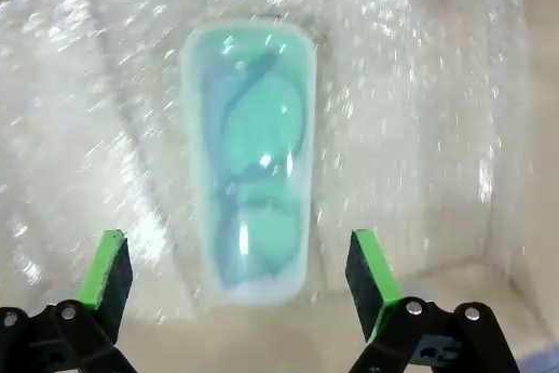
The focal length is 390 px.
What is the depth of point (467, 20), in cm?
18.2
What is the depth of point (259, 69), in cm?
17.5
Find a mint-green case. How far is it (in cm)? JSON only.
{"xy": [249, 156], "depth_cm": 19.2}
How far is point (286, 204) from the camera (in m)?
0.21
